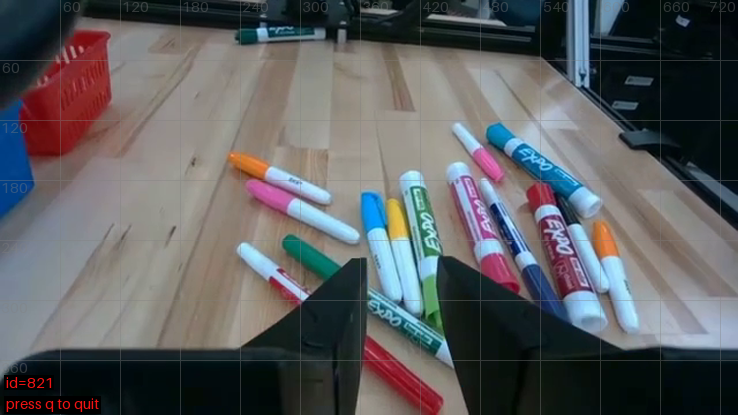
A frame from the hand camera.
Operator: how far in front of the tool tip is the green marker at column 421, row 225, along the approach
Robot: 0.12 m
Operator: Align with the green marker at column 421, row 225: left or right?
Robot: right
